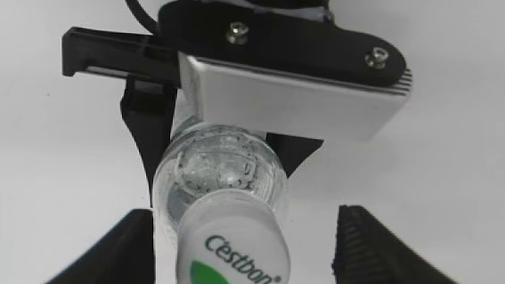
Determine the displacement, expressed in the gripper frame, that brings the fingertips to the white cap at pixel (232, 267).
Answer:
4mm to the left, 2mm down, 9mm back
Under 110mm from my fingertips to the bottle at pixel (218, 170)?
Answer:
Yep
